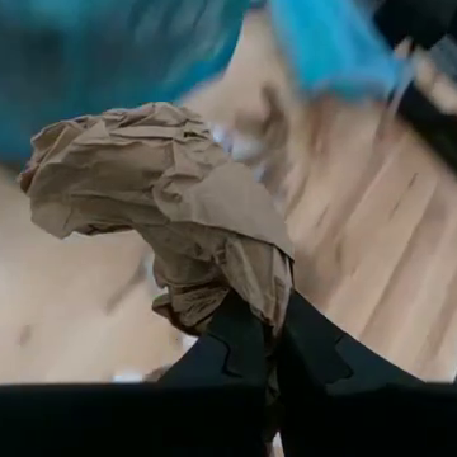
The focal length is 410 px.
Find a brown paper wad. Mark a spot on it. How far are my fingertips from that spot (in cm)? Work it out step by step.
Where the fingertips would meet: pixel (264, 305), depth ~ 11.0 cm
Brown paper wad: pixel (161, 205), depth ~ 10.2 cm
Forward = object depth - fingertip depth = 10.2 - 11.0 = -0.8 cm
Right of the fingertips ~ -2.6 cm
Down from the fingertips ~ -2.6 cm
Total distance = sqrt(forward**2 + right**2 + down**2) = sqrt((-0.8)**2 + (-2.6)**2 + (-2.6)**2) = 3.8 cm
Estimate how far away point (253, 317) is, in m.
0.083
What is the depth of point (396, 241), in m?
0.559
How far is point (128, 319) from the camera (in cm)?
37.8
